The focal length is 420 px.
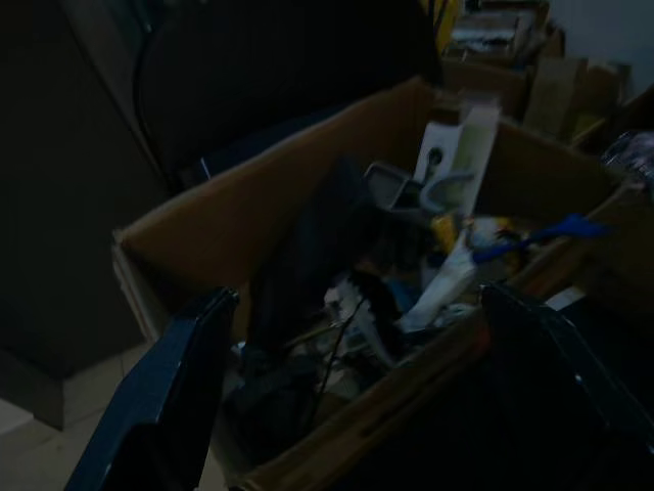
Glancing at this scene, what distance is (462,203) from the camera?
1.729 feet

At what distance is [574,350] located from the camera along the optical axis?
0.251ft

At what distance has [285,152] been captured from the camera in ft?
1.694

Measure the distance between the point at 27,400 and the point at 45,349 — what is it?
113 mm

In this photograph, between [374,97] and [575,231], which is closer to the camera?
[575,231]

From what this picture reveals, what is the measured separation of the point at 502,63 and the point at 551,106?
0.173m

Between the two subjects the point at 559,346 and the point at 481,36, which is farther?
the point at 481,36

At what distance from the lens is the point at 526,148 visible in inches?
19.07

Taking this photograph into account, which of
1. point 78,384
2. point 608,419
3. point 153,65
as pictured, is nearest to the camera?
point 608,419

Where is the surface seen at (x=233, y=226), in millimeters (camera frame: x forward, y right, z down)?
(531, -126, -23)

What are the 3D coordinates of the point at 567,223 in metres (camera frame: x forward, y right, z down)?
(0.377, 0.214, -0.019)

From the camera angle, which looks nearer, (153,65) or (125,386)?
(125,386)

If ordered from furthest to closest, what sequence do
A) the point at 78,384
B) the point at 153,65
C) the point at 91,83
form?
the point at 78,384 > the point at 91,83 > the point at 153,65

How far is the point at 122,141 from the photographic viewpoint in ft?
2.422

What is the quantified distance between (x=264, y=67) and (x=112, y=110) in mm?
328

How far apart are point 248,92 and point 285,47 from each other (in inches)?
2.92

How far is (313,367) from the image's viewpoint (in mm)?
404

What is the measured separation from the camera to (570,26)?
110.9cm

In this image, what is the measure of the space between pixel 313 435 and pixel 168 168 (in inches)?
15.77

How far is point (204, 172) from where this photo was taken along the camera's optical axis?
54.6 cm

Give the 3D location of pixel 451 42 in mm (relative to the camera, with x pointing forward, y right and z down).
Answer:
(1142, 327, -555)

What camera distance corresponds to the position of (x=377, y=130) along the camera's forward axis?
1.906 feet

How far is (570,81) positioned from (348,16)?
2.304 feet
